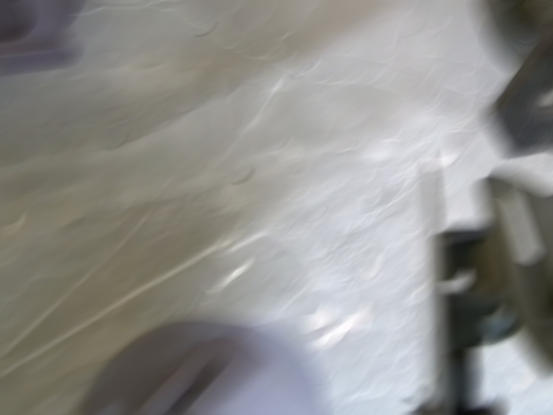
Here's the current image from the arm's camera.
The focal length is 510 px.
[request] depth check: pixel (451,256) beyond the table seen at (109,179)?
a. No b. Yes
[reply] a. No
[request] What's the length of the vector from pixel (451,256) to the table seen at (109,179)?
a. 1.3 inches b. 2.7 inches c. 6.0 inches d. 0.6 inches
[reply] c. 6.0 inches
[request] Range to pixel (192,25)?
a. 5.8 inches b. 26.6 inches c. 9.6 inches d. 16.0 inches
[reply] c. 9.6 inches
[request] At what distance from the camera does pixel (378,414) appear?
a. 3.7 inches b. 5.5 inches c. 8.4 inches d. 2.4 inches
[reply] c. 8.4 inches
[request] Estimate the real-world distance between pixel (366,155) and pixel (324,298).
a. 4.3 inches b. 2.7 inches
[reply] b. 2.7 inches
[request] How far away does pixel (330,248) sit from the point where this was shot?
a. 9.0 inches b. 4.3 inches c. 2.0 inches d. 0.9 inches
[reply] a. 9.0 inches
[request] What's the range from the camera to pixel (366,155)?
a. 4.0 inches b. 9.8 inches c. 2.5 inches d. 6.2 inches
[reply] b. 9.8 inches
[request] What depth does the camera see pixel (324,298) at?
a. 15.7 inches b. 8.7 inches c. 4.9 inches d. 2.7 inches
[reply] b. 8.7 inches
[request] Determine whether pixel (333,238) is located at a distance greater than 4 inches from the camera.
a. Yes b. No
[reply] a. Yes
